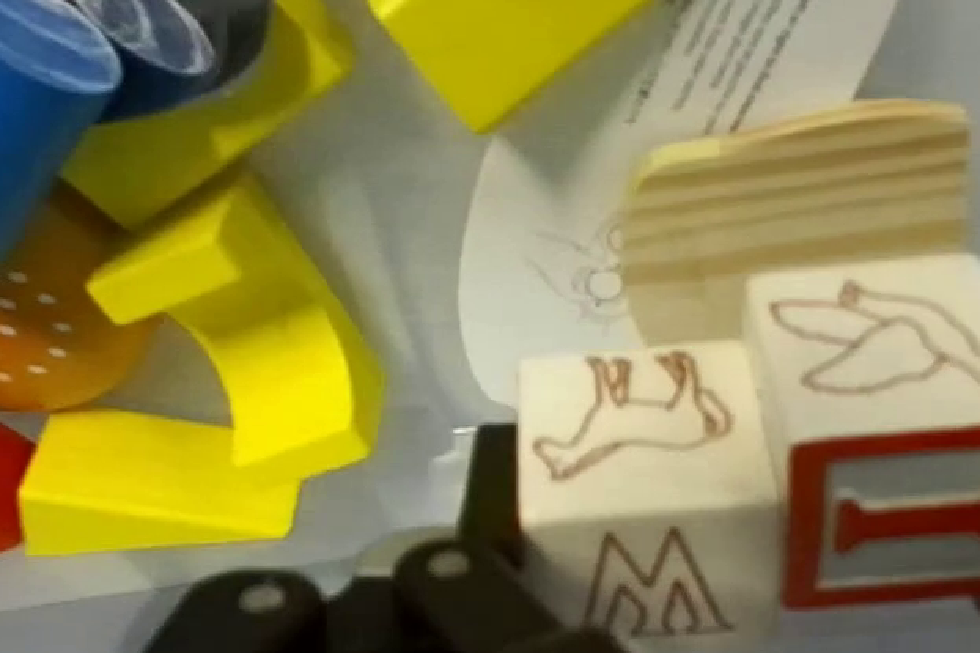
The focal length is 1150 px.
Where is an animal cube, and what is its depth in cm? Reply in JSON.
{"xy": [916, 428], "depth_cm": 12.7}
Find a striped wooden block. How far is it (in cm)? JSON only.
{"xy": [825, 189], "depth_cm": 22.6}
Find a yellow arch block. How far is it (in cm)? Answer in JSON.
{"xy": [217, 268], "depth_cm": 21.7}
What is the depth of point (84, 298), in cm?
23.5
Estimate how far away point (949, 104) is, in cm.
22.4
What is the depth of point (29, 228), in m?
0.223
